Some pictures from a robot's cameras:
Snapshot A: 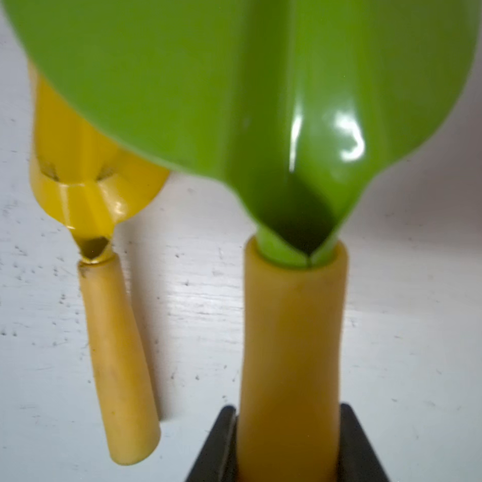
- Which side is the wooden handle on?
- left
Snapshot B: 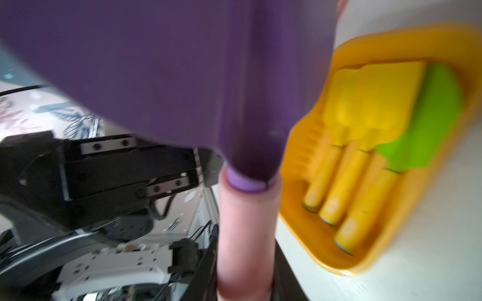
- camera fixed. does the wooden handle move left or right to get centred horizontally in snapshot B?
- left
